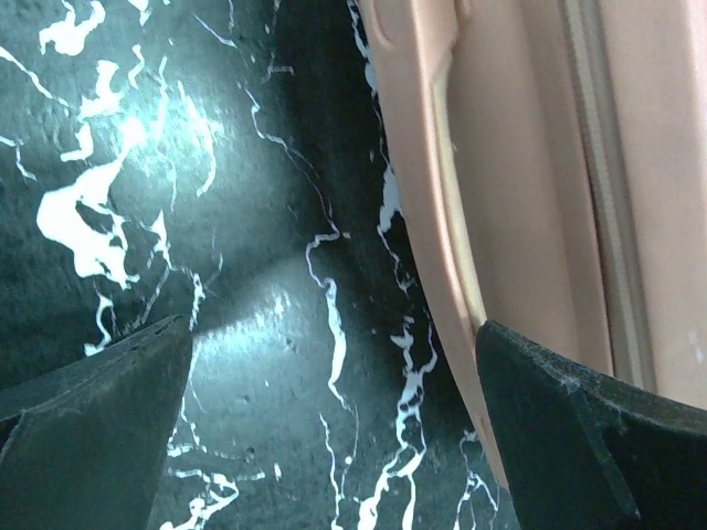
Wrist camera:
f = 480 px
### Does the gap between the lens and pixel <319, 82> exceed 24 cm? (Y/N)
N.

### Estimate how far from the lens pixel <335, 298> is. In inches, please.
About 8.4 in.

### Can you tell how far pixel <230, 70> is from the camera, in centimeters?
About 17.6 cm.

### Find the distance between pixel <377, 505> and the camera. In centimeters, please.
About 24.7 cm.

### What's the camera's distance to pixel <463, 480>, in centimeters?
About 27.7 cm.

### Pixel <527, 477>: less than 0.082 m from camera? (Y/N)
N.

